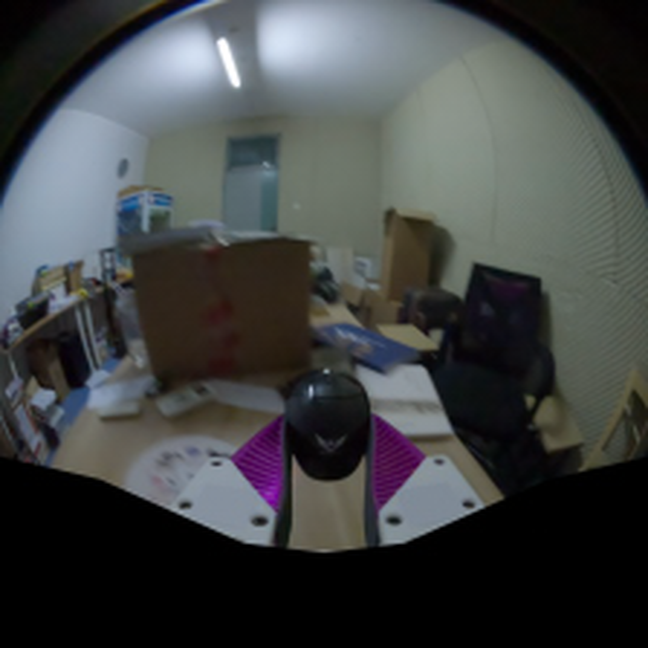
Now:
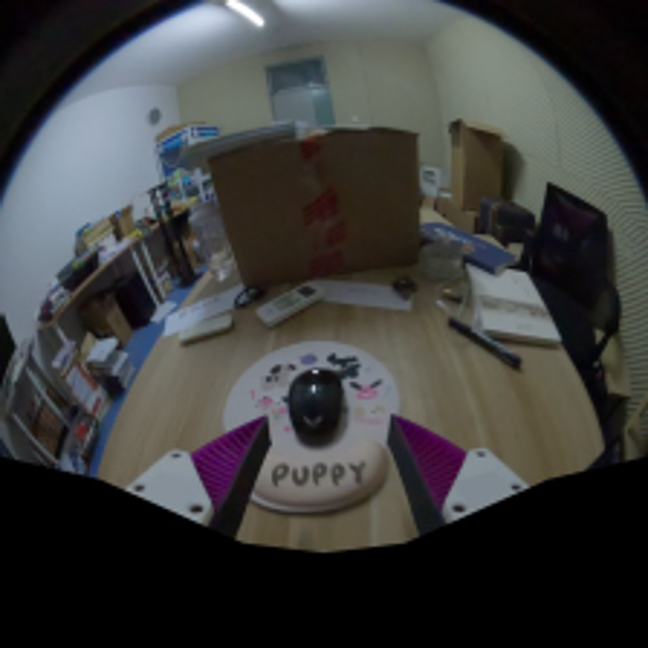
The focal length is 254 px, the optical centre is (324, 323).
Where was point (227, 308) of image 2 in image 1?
[138, 395]
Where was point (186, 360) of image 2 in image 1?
[103, 433]
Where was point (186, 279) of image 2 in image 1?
[120, 350]
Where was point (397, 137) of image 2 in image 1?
[292, 246]
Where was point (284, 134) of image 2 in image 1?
[195, 239]
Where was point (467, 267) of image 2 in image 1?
[357, 369]
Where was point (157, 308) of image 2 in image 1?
[92, 373]
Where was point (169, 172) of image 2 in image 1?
[122, 234]
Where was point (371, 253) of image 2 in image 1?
[264, 357]
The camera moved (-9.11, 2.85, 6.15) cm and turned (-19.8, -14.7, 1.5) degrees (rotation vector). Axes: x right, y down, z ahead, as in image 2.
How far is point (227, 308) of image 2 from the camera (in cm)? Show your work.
Same point in image 1: (138, 395)
Lens distortion: too large to triangulate
Depth ≈ 52.0 cm
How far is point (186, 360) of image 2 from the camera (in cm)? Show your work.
Same point in image 1: (103, 433)
Lens distortion: too large to triangulate
Depth ≈ 41.3 cm
